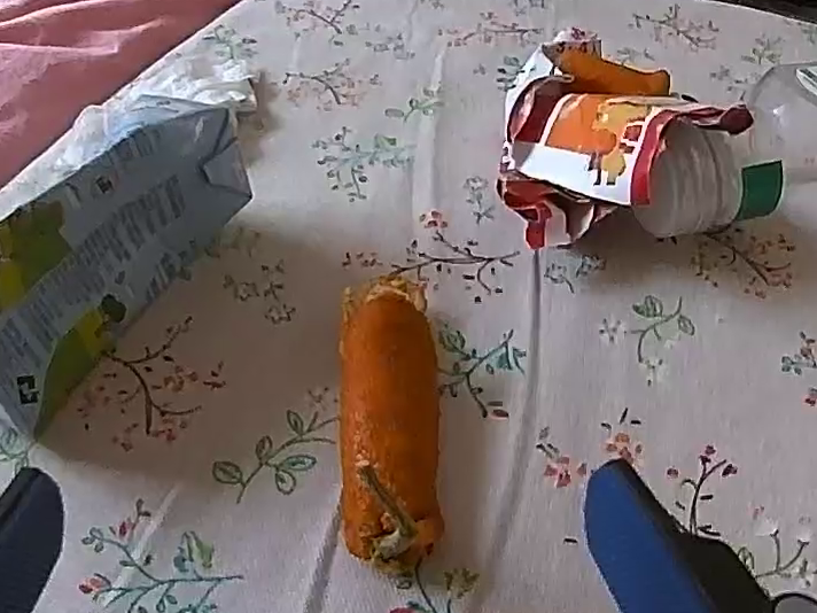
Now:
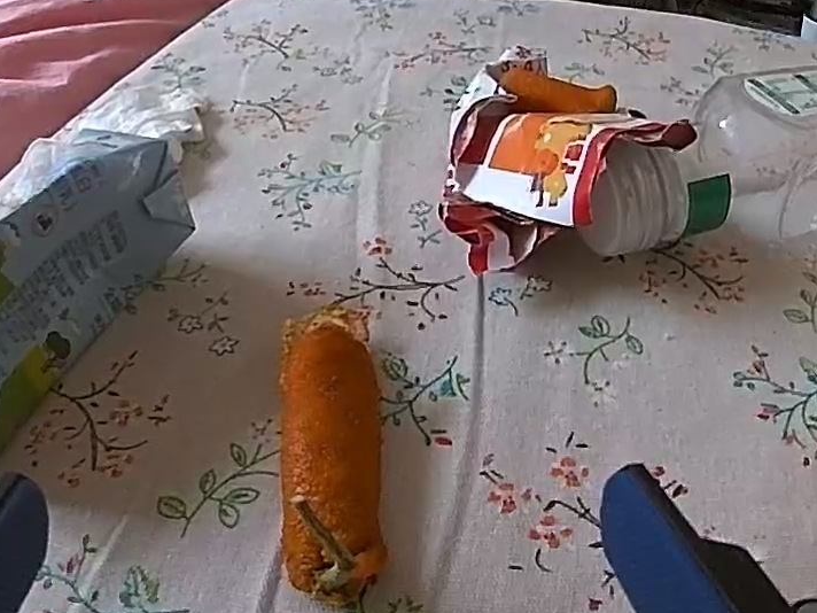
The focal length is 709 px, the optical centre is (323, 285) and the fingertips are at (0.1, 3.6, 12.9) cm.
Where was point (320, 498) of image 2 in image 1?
[381, 465]
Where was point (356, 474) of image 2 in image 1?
[414, 444]
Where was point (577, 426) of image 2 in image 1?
[631, 403]
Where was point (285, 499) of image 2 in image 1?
[344, 466]
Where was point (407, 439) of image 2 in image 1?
[464, 410]
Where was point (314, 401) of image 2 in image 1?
[375, 369]
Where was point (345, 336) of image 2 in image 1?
[405, 306]
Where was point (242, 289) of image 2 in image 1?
[298, 258]
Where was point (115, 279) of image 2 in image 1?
[171, 245]
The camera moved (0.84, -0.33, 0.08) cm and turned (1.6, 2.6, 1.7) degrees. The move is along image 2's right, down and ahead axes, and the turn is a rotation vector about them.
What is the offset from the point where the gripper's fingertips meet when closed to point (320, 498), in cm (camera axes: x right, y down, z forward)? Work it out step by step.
In image 1: (381, 465)
Lens distortion: small
Without the rotation = (381, 465) rotated by (-1.6, -2.6, -1.7) degrees = (355, 484)
Parallax in x = 355 - 320 = 35 px
Pixels from centre = 355 - 323 = 32 px
Depth = (focal length * move right - pixels from centre * move ahead) / parallax = (709 * 0.84 - 32 * 0.08) / 35 = (595.56 - 2.56) / 35 = 593 / 35 = 16.9 cm
Right of the camera = (x - centre x) * depth / focal length = (320 - 323) * 16.9 / 709 = -0.1 cm
Down from the camera = (y - centre y) * depth / focal length = (498 - 285) * 16.9 / 709 = 5.1 cm
From the fingertips = (right, down, depth) - fingertips = (-0.1, 5.1, 16.9) - (0.1, 3.6, 12.9) = (-0.2, 1.5, 4.0) cm
Between the fingers? no
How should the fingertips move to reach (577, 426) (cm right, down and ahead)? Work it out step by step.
In image 1: (631, 403)
Lens distortion: too large to triangulate
Estimated depth ~ 18.5 cm
Right of the camera ~ 7.1 cm
Down from the camera ~ 3.9 cm
From the fingertips = (right, down, depth) - fingertips = (7.1, 3.9, 18.5) - (0.1, 3.6, 12.9) = (7.0, 0.3, 5.6) cm
Between the fingers? no
